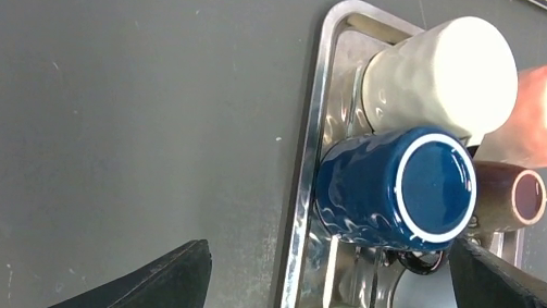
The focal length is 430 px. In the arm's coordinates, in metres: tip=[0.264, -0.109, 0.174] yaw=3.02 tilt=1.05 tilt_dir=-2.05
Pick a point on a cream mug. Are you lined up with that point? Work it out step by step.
Cream mug: at (448, 77)
Going straight down, the gripper lands at: (210, 240)
Error right in the image ≈ 0.133 m
Error up in the image ≈ 0.108 m
Image right, in the arm's axes = (cos(yaw), sin(yaw)) = (cos(3.02), sin(3.02)) = (-0.993, 0.121)
Image up, in the arm's axes = (-sin(yaw), cos(yaw)) = (-0.121, -0.993)
Move = error right · image right + error up · image up = 0.133 · (-0.993, 0.121) + 0.108 · (-0.121, -0.993) = (-0.145, -0.091) m
Goal = tip + move = (0.264, -0.109) + (-0.145, -0.091) = (0.119, -0.200) m
Distance to move = √((-0.145)² + (-0.091)²) = 0.171 m
Lined up (within 0.02 m)? 0.171 ≥ 0.02, so no
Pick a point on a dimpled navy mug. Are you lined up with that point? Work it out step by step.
Dimpled navy mug: at (396, 189)
Going straight down, the gripper lands at: (210, 240)
Error right in the image ≈ 0.089 m
Error up in the image ≈ 0.031 m
Image right, in the arm's axes = (cos(yaw), sin(yaw)) = (cos(3.02), sin(3.02)) = (-0.993, 0.121)
Image up, in the arm's axes = (-sin(yaw), cos(yaw)) = (-0.121, -0.993)
Move = error right · image right + error up · image up = 0.089 · (-0.993, 0.121) + 0.031 · (-0.121, -0.993) = (-0.092, -0.020) m
Goal = tip + move = (0.264, -0.109) + (-0.092, -0.020) = (0.172, -0.129) m
Distance to move = √((-0.092)² + (-0.020)²) = 0.094 m
Lined up (within 0.02 m)? 0.094 ≥ 0.02, so no
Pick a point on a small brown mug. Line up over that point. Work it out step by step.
Small brown mug: at (511, 192)
Going straight down, the gripper lands at: (210, 240)
Error right in the image ≈ 0.195 m
Error up in the image ≈ 0.034 m
Image right, in the arm's axes = (cos(yaw), sin(yaw)) = (cos(3.02), sin(3.02)) = (-0.993, 0.121)
Image up, in the arm's axes = (-sin(yaw), cos(yaw)) = (-0.121, -0.993)
Move = error right · image right + error up · image up = 0.195 · (-0.993, 0.121) + 0.034 · (-0.121, -0.993) = (-0.198, -0.010) m
Goal = tip + move = (0.264, -0.109) + (-0.198, -0.010) = (0.066, -0.119) m
Distance to move = √((-0.198)² + (-0.010)²) = 0.198 m
Lined up before the move (within 0.02 m)? 0.198 ≥ 0.02, so no
